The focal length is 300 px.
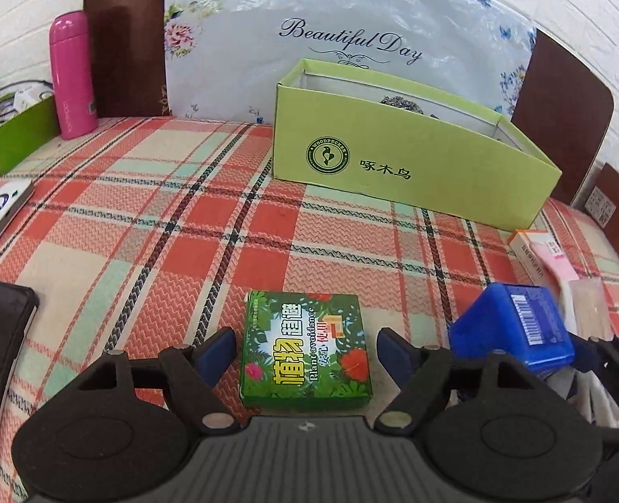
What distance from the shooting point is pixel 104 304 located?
0.505 ft

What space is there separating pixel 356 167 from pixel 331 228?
6.2 centimetres

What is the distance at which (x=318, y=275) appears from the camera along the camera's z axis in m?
0.197

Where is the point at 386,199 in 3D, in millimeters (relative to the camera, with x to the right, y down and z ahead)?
(71, -48, 268)

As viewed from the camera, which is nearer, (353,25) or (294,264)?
(294,264)

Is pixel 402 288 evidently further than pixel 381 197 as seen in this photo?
No

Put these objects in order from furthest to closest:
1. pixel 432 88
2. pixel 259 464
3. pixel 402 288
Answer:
pixel 432 88 → pixel 402 288 → pixel 259 464

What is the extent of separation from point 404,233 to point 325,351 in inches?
5.52

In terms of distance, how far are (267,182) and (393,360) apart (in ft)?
0.629

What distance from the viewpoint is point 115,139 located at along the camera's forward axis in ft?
0.986

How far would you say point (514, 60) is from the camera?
0.879 ft

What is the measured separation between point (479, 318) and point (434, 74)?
0.313 m

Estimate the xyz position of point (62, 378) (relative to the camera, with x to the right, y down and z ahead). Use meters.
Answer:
(-0.138, 0.070, 0.114)

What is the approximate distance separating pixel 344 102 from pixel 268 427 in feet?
0.706

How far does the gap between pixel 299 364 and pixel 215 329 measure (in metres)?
0.058

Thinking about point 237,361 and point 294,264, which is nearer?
point 237,361

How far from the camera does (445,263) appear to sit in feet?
0.729

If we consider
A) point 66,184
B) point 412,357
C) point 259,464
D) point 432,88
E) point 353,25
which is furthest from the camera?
point 432,88

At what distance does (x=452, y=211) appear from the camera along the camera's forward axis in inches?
10.47

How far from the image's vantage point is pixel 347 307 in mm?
151

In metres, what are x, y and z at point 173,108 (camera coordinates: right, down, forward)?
(-0.195, -0.207, 0.367)

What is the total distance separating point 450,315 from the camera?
0.187 metres

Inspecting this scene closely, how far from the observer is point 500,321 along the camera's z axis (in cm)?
12.7
